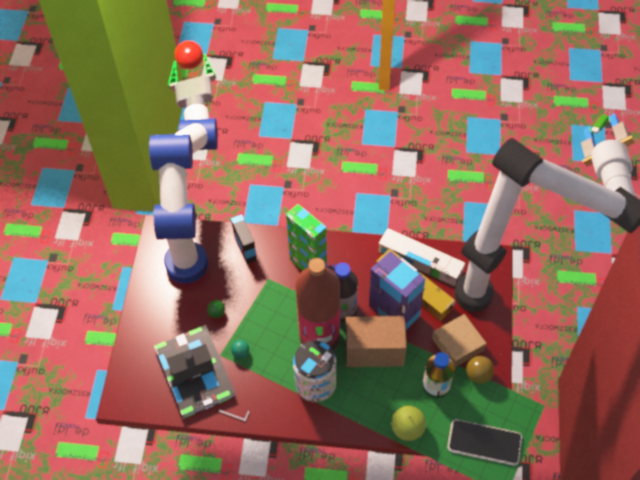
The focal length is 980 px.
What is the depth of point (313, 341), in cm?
197.2
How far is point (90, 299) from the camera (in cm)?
301.0
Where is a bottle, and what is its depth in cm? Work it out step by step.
Location: (318, 304)
Opposite edges: (297, 304), (339, 304)
Apparent size = 339 − 297 = 42 px
Physical size ≈ 8.3 cm
Distance from the camera = focal length × physical size ÷ apparent size = 980 × 8.3 ÷ 42 = 193.7 cm
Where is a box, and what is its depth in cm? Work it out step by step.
Location: (459, 340)
Opposite edges: (447, 324), (471, 357)
Apparent size = √((471 − 447)² + (357 − 324)²) = 41 px
Physical size ≈ 8.7 cm
Distance from the camera = focal length × physical size ÷ apparent size = 980 × 8.7 ÷ 41 = 208.0 cm
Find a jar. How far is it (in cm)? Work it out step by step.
Location: (315, 371)
Opposite edges: (294, 371), (335, 371)
Apparent size = 335 − 294 = 41 px
Physical size ≈ 8.2 cm
Distance from the camera = focal length × physical size ÷ apparent size = 980 × 8.2 ÷ 41 = 196.0 cm
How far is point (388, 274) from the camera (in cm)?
200.9
